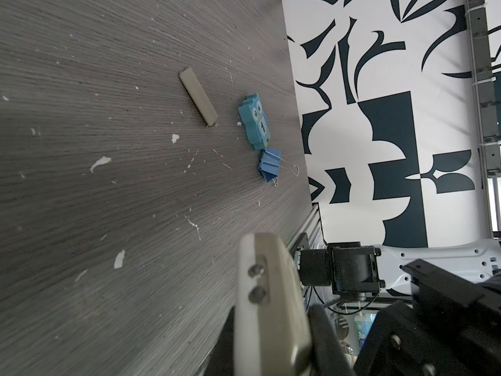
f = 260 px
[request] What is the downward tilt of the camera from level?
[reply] approx. 25 degrees
